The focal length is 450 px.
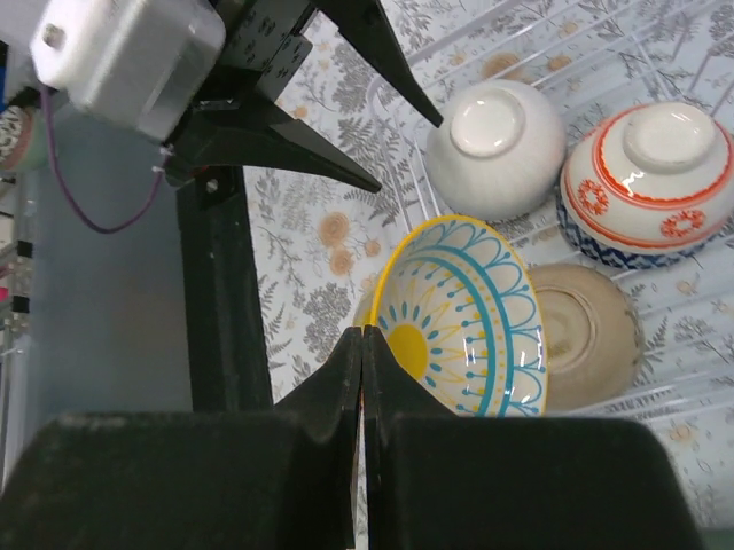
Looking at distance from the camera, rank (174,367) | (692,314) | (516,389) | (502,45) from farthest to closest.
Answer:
(174,367) → (502,45) → (692,314) → (516,389)

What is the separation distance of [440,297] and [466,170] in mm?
163

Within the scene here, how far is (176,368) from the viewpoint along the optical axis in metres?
0.579

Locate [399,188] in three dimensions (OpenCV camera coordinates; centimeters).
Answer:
(3.4, -9.7, 47.7)

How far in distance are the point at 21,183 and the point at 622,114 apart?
1069 mm

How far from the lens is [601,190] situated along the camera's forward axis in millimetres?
302

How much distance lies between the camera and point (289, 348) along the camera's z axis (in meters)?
0.499

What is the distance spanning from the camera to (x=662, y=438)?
1.069 ft

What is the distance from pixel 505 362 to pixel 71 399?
0.698 m

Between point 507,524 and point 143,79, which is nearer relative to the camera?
point 507,524

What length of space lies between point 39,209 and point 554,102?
2.979 ft

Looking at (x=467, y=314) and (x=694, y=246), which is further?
(x=694, y=246)

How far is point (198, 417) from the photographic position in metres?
0.034

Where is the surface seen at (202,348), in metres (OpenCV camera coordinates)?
(-0.206, 0.086, 0.561)

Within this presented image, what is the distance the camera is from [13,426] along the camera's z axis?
735mm

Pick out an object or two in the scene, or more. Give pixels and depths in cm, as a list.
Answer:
- red-and-blue bowl (648, 172): 28.3 cm
- tan bowl (585, 332): 28.9 cm
- white bowl (499, 142): 33.2 cm
- yellow-and-blue patterned bowl (465, 322): 22.6 cm

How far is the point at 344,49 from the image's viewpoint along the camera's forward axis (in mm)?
559

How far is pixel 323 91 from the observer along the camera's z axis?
0.560 m
